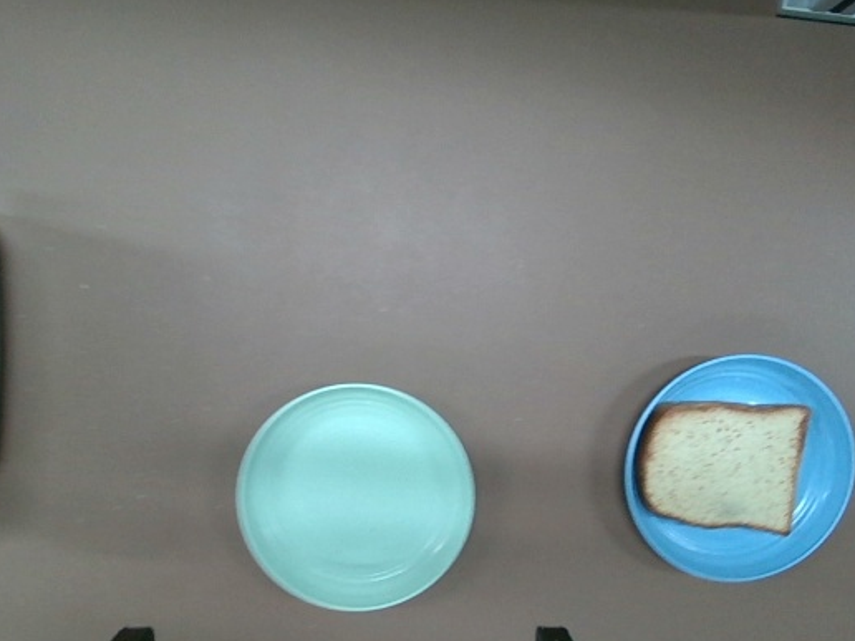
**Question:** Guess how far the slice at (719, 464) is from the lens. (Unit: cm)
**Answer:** around 54.0 centimetres

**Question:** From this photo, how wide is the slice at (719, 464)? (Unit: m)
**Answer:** around 0.137 metres

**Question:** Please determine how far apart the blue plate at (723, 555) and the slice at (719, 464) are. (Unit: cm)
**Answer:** around 8.7 centimetres

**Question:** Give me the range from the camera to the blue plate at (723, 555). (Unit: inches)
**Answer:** around 22.1 inches

